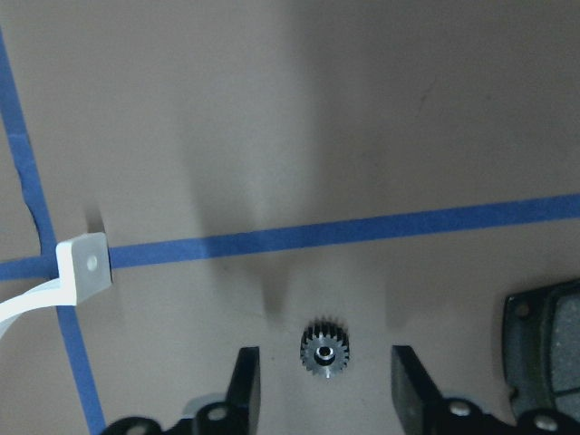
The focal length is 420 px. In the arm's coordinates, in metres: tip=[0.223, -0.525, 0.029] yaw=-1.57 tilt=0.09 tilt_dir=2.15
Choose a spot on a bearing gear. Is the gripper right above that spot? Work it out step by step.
Bearing gear: pixel (324, 352)
Where the gripper would land: (325, 344)
Gap right in the picture ~ 0.000 m
Gap up in the picture ~ -0.005 m
Picture right, in the arm's axes = (cos(yaw), sin(yaw)) = (cos(-1.57), sin(-1.57)) = (0.001, -1.000)
Picture up, in the arm's axes = (-sin(yaw), cos(yaw)) = (1.000, 0.001)
Move = gap right * picture right + gap up * picture up = 0.000 * (0.001, -1.000) + (-0.005) * (1.000, 0.001) = (-0.005, 0.000) m
New position = tip + move = (0.223, -0.525) + (-0.005, 0.000) = (0.218, -0.525) m
Length of the move = sqrt((-0.005)**2 + 0.000**2) = 0.005 m
Lined up (within 0.02 m)? 0.005 < 0.02, so yes
